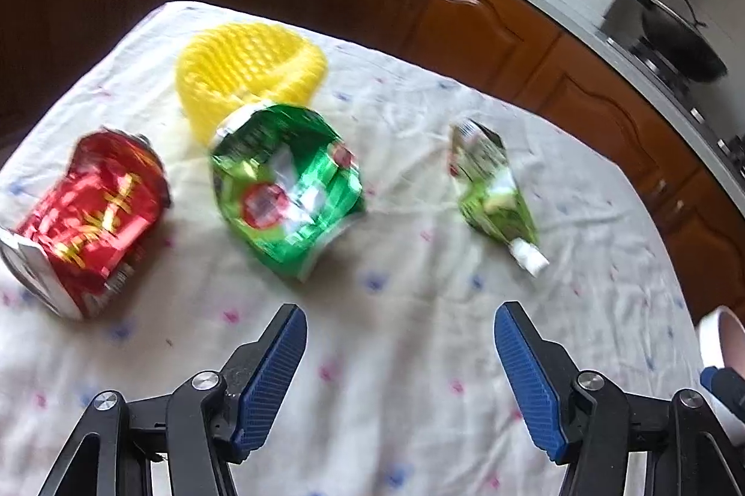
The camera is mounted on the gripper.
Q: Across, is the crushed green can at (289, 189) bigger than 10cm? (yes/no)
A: no
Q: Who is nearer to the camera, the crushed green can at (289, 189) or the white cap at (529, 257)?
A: crushed green can
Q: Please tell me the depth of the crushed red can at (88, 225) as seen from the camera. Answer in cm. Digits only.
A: 12.8
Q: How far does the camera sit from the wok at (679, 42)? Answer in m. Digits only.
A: 0.690
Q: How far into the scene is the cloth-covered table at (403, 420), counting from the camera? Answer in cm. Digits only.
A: 16.6
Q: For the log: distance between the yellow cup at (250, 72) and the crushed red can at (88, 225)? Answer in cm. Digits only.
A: 14.6
